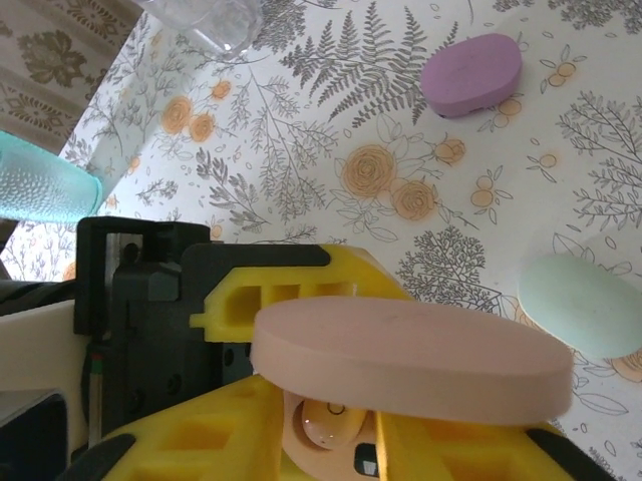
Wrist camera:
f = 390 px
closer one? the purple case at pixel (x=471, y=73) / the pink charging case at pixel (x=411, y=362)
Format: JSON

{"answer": "pink charging case"}

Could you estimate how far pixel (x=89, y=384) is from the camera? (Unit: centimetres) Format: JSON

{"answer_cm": 10.9}

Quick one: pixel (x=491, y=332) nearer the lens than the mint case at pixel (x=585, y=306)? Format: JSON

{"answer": true}

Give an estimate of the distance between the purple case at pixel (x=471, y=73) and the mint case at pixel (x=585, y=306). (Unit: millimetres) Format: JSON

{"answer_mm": 146}

